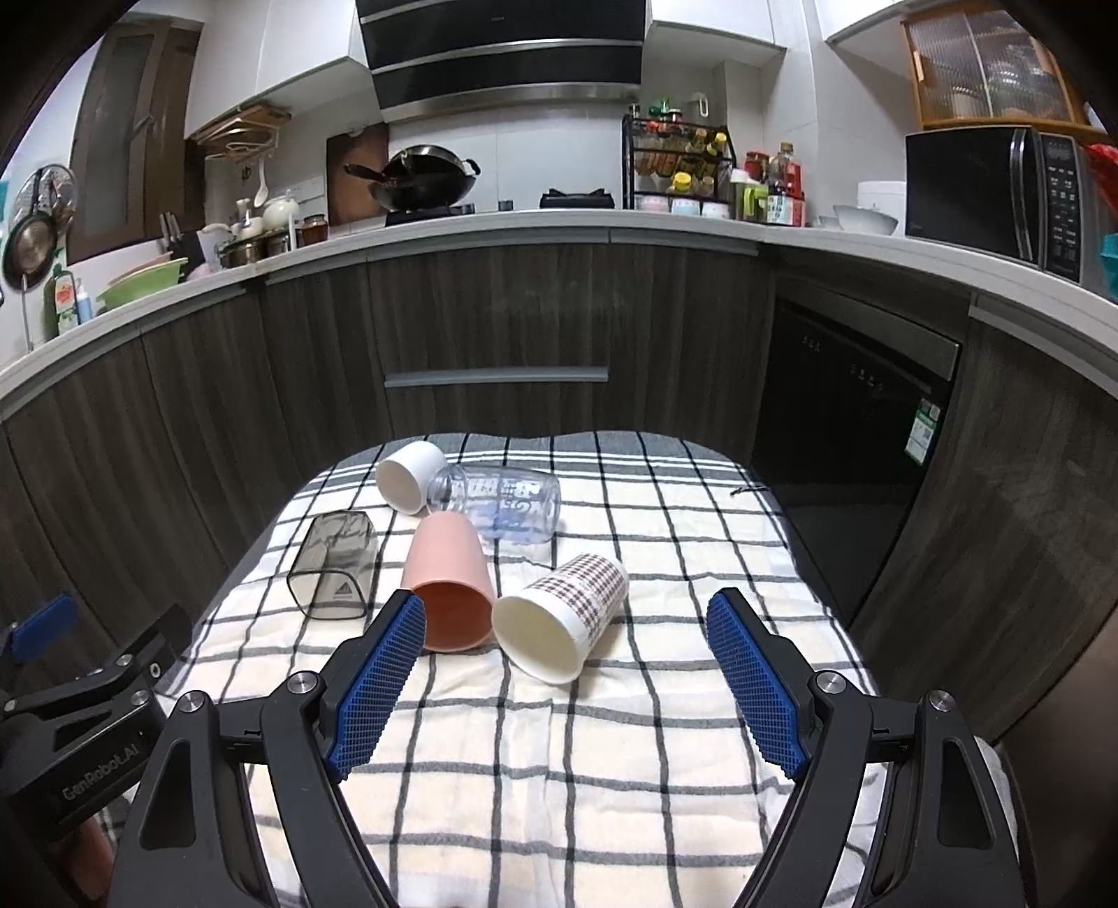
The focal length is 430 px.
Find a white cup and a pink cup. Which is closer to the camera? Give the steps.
White cup: at (405, 474), depth ~ 43.0 cm
Pink cup: at (444, 568), depth ~ 28.8 cm
Comparison: 28.8 < 43.0
Closer to the camera: pink cup
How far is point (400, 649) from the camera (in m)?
0.095
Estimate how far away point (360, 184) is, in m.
1.197
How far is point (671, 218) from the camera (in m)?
0.812
